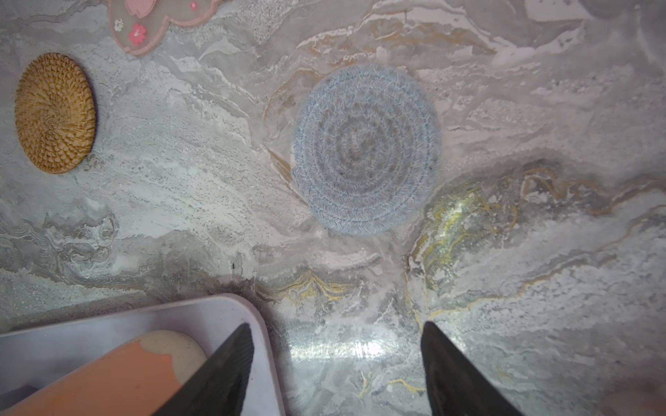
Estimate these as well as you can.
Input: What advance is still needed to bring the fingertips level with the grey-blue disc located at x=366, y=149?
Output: 4.0 inches
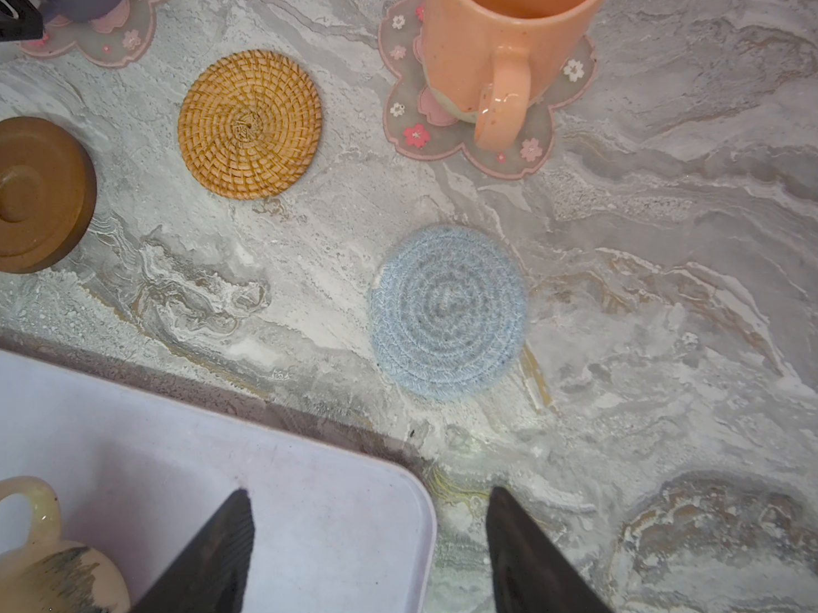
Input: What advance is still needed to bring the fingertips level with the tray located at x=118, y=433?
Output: 5.0 inches
